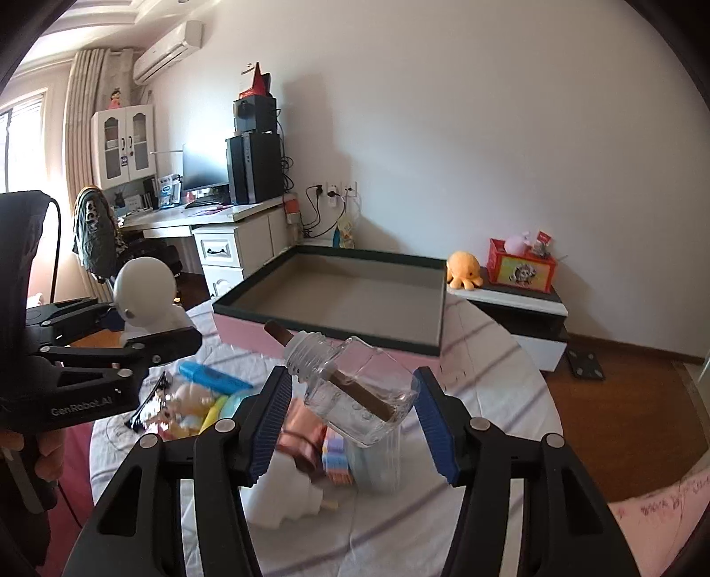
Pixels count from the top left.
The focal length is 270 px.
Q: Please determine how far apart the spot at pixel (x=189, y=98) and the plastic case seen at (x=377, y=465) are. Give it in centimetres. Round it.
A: 239 centimeters
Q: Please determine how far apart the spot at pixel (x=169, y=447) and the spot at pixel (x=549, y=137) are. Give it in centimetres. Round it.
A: 159 centimeters
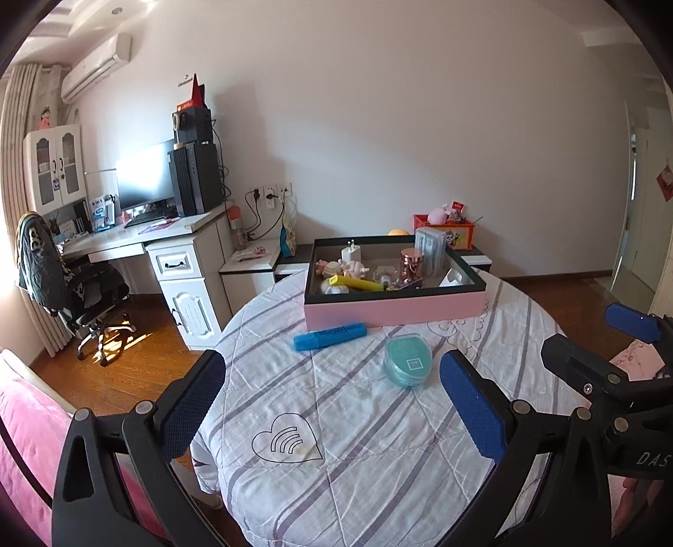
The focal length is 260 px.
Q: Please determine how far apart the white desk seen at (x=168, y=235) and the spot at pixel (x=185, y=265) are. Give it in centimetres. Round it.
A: 16 centimeters
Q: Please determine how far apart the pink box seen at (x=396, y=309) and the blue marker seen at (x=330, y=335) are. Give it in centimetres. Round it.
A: 10 centimeters
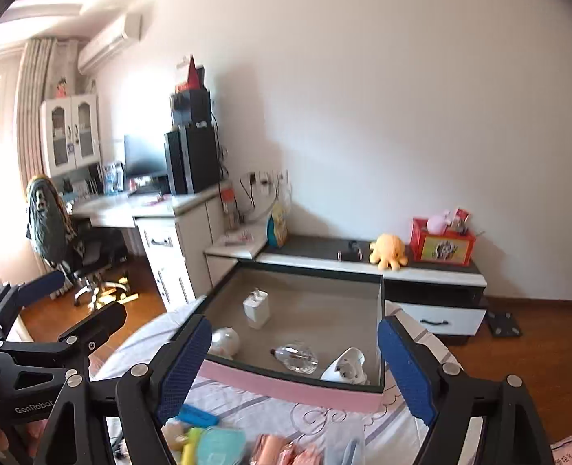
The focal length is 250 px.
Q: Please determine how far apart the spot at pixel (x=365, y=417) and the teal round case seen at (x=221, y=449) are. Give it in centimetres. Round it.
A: 17 centimeters
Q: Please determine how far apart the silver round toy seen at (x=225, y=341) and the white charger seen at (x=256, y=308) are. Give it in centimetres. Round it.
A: 8 centimeters
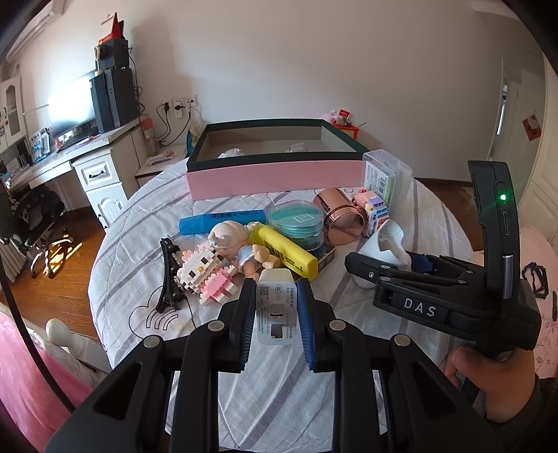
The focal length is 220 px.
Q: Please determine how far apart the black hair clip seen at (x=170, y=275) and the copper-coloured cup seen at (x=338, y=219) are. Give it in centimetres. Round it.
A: 17 centimeters
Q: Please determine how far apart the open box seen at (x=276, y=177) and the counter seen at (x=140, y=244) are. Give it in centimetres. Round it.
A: 20 centimeters
